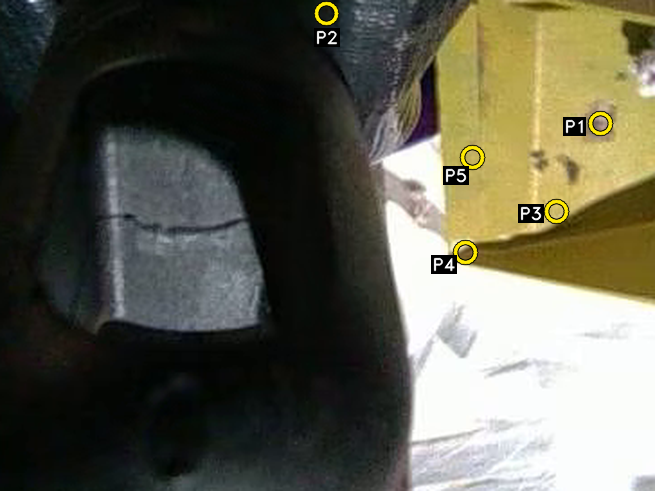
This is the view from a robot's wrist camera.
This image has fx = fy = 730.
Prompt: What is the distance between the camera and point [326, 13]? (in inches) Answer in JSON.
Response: {"answer_in": 2.3}

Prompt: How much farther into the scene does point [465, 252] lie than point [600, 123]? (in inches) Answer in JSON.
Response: {"answer_in": 3.8}

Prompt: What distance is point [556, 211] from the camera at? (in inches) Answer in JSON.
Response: {"answer_in": 26.0}

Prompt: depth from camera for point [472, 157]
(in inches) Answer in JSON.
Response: {"answer_in": 24.7}

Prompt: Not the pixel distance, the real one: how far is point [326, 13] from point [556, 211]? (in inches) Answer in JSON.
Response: {"answer_in": 25.0}

